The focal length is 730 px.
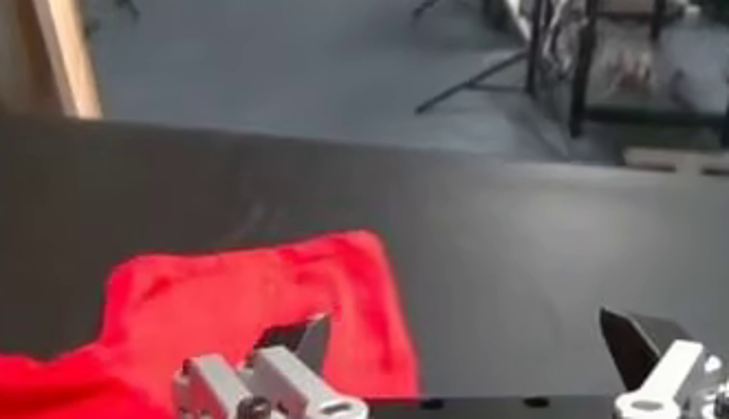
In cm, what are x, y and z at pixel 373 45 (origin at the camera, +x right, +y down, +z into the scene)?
(4.2, -68.7, 301.0)

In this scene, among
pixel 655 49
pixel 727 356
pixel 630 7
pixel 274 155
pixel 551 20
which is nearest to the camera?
pixel 727 356

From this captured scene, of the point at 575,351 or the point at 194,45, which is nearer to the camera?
the point at 575,351

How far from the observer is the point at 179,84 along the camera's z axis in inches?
105.80

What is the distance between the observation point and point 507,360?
1.138 feet

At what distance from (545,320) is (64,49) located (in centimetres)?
92.7

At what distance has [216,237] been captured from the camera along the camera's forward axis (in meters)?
0.44

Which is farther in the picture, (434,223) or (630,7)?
(630,7)

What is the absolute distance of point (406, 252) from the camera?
1.380 ft

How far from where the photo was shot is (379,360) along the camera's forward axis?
347 mm

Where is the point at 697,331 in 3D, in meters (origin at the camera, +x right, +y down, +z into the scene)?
(0.169, 0.062, 0.359)

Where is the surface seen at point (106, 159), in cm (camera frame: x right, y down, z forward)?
(-17.5, -3.5, 51.4)

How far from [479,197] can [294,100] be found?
2.16 m

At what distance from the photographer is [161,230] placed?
1.451 feet

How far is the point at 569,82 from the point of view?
243.3cm

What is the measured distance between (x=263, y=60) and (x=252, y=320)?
2.60 m

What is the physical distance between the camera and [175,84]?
2.69 m

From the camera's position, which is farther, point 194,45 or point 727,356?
point 194,45

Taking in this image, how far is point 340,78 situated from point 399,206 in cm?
233.1

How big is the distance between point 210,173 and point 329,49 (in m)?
2.57

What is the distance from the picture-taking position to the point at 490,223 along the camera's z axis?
1.453 feet

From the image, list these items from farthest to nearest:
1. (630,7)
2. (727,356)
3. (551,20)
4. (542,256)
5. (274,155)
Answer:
(630,7) > (551,20) > (274,155) > (542,256) > (727,356)

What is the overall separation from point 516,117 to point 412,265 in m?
2.08
